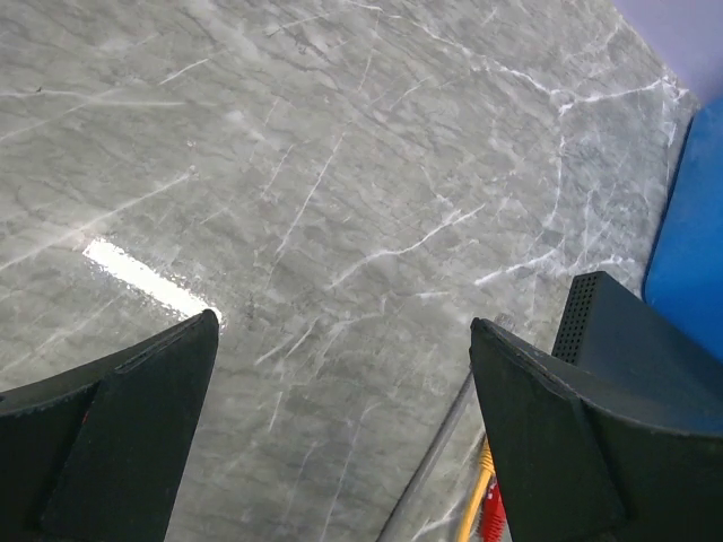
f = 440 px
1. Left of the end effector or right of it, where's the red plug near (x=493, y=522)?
right
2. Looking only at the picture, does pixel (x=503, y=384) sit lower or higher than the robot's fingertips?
lower
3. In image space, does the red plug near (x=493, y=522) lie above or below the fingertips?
below
